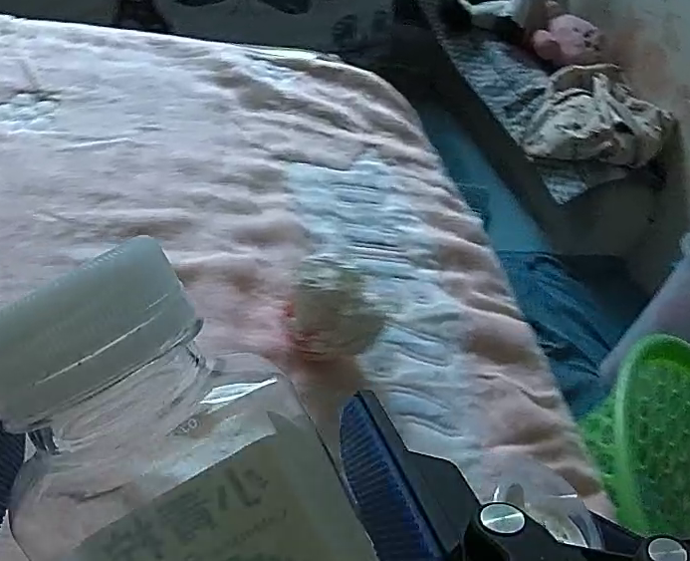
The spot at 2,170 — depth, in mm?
Roughly 313 mm from the viewpoint.
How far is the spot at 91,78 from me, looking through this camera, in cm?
The camera is 40.6 cm from the spot at 91,78.
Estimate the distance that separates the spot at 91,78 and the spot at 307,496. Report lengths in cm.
Roughly 39.9 cm in a straight line.
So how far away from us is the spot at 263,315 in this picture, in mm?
324 mm from the camera.
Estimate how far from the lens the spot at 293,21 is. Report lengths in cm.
Around 109.1 cm.
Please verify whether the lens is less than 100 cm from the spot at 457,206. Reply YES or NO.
YES
